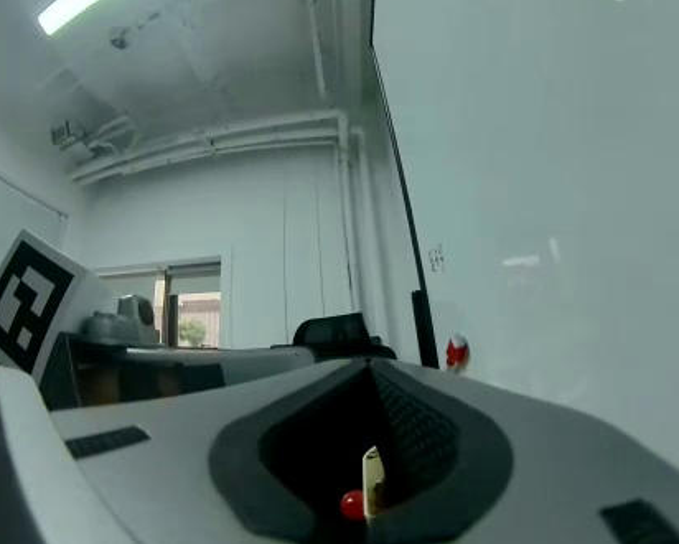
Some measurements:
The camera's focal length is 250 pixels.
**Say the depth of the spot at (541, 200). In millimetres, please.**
89 millimetres

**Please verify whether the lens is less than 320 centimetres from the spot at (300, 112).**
Yes

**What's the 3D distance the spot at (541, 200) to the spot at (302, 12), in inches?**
99.6 inches

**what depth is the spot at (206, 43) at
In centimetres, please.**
160.0 centimetres

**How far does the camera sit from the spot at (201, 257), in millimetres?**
2197 millimetres

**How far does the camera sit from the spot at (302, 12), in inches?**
56.0 inches

